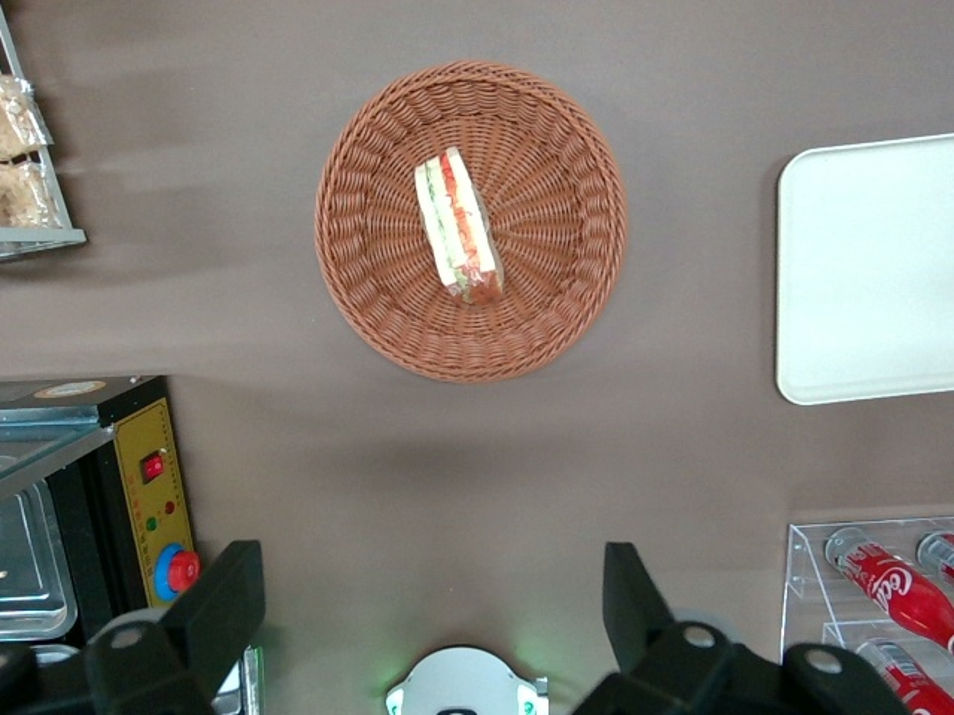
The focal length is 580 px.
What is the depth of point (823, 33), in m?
0.551
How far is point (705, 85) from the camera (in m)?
0.563
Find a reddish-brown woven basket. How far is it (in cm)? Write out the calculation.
Location: (544, 172)
Endpoints: (471, 61), (471, 382)
Apparent span = 382 − 61 = 321 px
Real span ≈ 29.3 cm
Distance from the camera = focal length × real span / apparent span = 580 × 29.3 / 321 = 52.9 cm
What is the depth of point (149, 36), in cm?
55.8
